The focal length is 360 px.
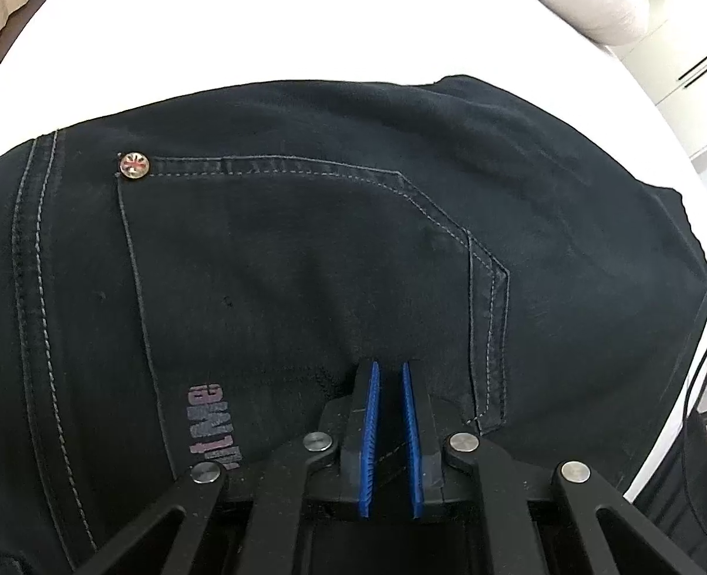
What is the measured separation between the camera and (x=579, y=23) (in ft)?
2.57

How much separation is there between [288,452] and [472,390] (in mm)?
91

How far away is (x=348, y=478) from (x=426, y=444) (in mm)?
21

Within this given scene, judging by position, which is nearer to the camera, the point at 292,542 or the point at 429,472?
the point at 292,542

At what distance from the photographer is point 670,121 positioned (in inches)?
58.28

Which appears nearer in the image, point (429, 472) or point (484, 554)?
point (484, 554)

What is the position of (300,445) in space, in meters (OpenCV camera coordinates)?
(-0.013, 0.038, 0.082)

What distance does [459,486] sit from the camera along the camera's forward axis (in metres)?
0.07

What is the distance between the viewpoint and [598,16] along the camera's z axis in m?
0.72

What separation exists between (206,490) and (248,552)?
2.1 centimetres

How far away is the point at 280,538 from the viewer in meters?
0.05

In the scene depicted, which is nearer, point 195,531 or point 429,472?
point 195,531

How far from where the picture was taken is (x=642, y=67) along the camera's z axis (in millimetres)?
1482

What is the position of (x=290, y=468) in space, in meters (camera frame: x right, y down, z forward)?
(-0.015, 0.040, 0.073)

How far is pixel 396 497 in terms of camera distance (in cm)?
10.9

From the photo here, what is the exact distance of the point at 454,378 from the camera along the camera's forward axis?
0.460 ft

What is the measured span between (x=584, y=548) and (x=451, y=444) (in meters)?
0.04

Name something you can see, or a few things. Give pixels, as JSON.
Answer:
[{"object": "white bed", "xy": [282, 5]}]
